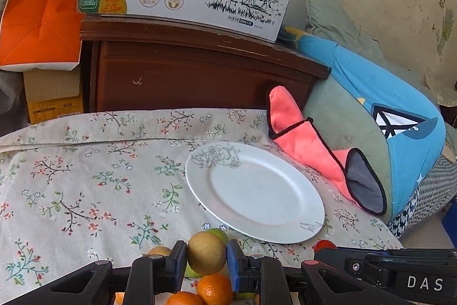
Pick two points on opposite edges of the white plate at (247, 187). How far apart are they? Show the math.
Actual size ~ 20.0 cm
Opposite edges: (188, 159), (322, 226)
Size in the image = sqrt((322 - 188)**2 + (226 - 159)**2) = 150 px
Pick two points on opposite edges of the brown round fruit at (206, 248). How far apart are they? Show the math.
Actual size ~ 2.6 cm
Opposite edges: (206, 232), (206, 275)
Size in the image = 275 - 232 = 43 px
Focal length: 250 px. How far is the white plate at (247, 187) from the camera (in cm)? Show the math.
Depth = focal length * actual size / size in the image = 250 * 20.0 / 150 = 33.3 cm
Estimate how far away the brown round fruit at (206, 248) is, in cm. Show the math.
Depth = focal length * actual size / size in the image = 250 * 2.6 / 43 = 15.1 cm
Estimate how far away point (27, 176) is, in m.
0.25
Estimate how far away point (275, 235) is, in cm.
26.4
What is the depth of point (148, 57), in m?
0.33
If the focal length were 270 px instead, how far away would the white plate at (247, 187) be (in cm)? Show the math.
Depth = focal length * actual size / size in the image = 270 * 20.0 / 150 = 36.0 cm
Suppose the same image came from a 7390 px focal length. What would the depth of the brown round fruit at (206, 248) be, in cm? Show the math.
Depth = focal length * actual size / size in the image = 7390 * 2.6 / 43 = 446.8 cm
